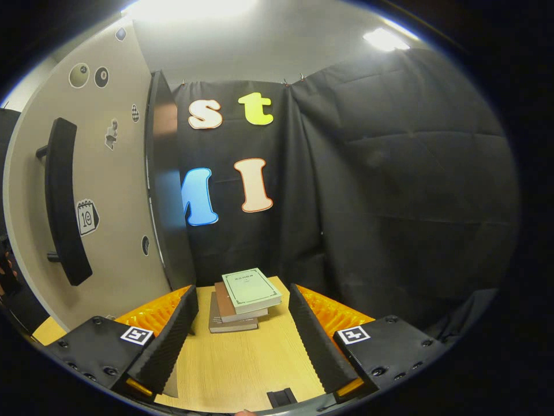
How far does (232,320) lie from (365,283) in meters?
0.569

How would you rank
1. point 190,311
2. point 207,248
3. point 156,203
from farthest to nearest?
point 207,248
point 156,203
point 190,311

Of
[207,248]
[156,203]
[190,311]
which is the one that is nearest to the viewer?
[190,311]

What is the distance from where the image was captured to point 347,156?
0.733 metres

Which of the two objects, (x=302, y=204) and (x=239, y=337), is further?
(x=302, y=204)

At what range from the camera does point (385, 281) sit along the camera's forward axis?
616mm

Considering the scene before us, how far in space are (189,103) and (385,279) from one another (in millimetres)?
1353

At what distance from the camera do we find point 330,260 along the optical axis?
32.75 inches

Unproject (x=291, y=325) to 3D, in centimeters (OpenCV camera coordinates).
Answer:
(6.7, 42.6, 48.7)

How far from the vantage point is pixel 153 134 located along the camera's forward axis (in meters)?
0.321

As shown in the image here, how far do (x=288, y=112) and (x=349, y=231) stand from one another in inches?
30.99

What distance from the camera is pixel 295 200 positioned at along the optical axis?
926 millimetres

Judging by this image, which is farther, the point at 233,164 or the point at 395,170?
the point at 233,164

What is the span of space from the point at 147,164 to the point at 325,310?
0.422 m

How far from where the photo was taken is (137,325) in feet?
0.201

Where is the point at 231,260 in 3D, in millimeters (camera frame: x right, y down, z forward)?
(-218, 295, 858)

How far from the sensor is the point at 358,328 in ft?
0.229

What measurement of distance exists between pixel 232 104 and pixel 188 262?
0.939m

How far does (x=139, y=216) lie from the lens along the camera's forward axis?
27.4 centimetres

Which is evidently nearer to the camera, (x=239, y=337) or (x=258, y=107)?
(x=239, y=337)

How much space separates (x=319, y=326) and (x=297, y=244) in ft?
2.867

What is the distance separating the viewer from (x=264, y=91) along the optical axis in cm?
92.7

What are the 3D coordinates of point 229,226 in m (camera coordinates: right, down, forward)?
(-0.226, 0.102, 0.853)
